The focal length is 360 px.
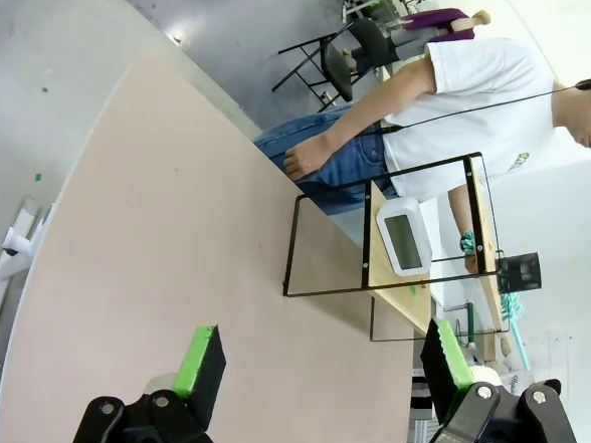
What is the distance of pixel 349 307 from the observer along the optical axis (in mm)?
833

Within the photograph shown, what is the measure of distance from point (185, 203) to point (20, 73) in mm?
1139

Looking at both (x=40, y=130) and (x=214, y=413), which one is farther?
(x=40, y=130)

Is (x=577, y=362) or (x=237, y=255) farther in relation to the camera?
(x=577, y=362)

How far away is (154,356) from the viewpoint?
15.19 inches

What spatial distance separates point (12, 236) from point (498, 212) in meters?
3.028

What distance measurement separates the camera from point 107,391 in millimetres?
323

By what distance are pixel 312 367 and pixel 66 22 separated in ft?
5.256

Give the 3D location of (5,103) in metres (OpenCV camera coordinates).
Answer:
(-1.016, -0.423, 0.943)

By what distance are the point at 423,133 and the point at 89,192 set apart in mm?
733

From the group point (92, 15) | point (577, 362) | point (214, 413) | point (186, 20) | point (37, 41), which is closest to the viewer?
point (214, 413)

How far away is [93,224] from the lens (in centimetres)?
35.8

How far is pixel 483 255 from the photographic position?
0.452 metres

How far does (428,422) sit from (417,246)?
1685 millimetres

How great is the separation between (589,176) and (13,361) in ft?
10.507

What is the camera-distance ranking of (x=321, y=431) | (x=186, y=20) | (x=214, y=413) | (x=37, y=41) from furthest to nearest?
(x=186, y=20), (x=37, y=41), (x=321, y=431), (x=214, y=413)

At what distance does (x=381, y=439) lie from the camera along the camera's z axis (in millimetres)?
874

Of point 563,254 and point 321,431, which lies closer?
point 321,431

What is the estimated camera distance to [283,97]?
8.611 ft

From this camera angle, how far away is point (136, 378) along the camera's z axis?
0.358m

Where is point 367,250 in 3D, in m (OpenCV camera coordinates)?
(0.115, 0.046, 0.573)

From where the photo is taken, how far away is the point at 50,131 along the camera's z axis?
43.23 inches

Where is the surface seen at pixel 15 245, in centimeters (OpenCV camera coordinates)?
(-86.4, 7.0, 89.1)
